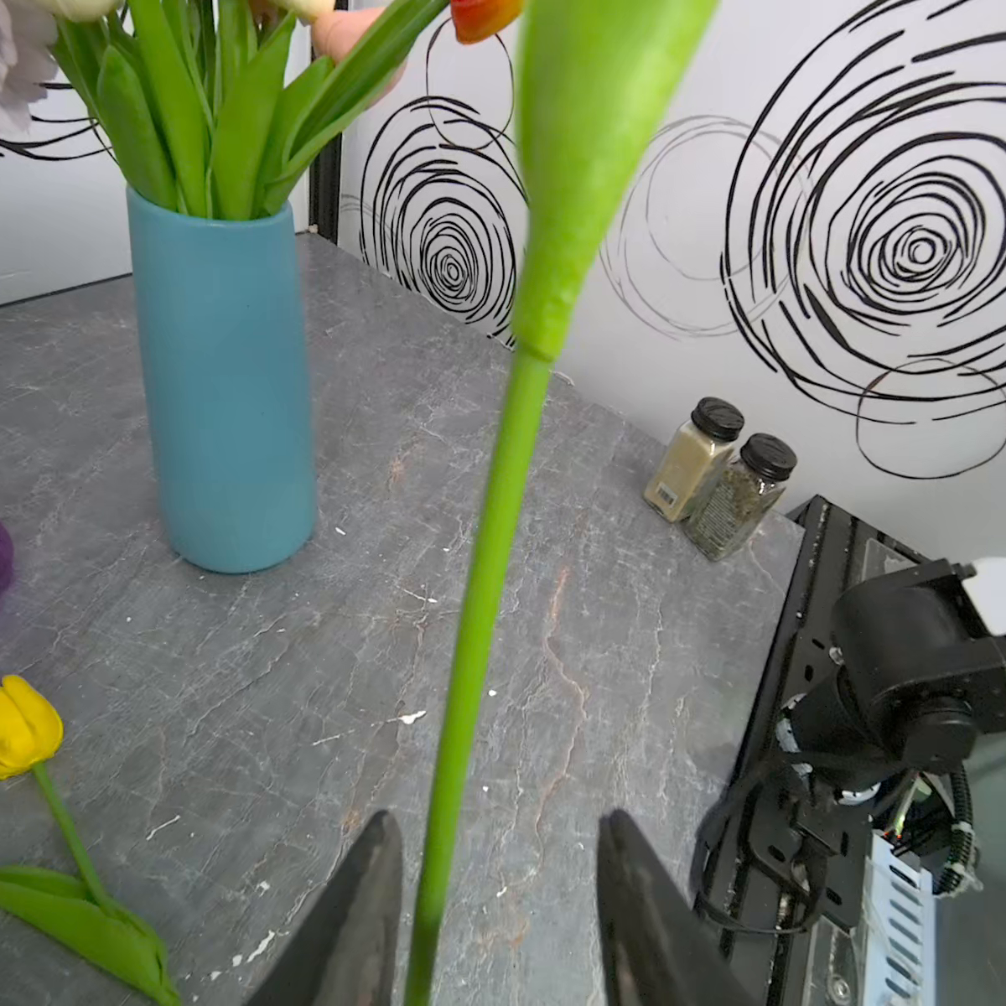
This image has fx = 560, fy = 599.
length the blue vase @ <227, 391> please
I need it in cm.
Approximately 20.8 centimetres
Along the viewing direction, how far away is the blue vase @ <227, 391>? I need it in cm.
Approximately 29.7 centimetres
